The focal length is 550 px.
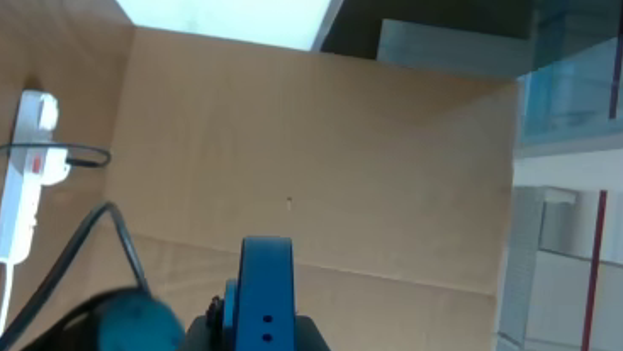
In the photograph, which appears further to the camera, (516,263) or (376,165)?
(516,263)

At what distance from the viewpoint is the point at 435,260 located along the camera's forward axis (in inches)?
41.42

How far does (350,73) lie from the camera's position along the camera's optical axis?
3.487 ft

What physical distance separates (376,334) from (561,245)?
7.775 feet

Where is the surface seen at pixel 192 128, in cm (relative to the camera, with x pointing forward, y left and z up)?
(105.1, 23.2, 9.2)

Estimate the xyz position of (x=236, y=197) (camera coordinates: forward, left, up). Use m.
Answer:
(1.047, 0.145, -0.041)

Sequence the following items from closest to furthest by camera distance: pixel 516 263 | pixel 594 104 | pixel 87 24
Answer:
pixel 87 24 → pixel 594 104 → pixel 516 263

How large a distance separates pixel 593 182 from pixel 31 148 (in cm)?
272.2

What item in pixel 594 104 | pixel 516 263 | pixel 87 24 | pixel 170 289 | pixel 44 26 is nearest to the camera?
pixel 44 26

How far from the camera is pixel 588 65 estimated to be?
315.6 cm

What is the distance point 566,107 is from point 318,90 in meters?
2.55

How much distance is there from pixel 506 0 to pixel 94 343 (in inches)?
39.95

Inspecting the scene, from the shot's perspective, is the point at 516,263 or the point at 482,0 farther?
the point at 516,263

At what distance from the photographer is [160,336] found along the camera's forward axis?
0.863ft

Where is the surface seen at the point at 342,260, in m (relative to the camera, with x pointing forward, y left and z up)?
(1.048, -0.053, -0.157)

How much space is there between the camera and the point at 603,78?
9.842 ft

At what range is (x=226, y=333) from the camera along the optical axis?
0.282 ft

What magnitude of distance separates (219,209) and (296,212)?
14.5 cm

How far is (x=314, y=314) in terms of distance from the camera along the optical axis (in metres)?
1.04

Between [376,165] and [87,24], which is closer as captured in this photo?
[87,24]

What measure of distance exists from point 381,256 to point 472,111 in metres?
0.32

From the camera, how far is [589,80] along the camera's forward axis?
3.09 metres

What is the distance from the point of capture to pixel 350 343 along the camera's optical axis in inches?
40.99
